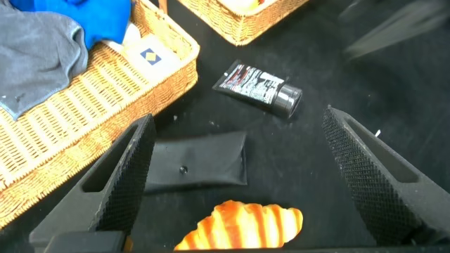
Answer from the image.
In the depth comparison of the tube and the case, the closer one is the case.
Measured end to end, the tube is approximately 13.0 cm.
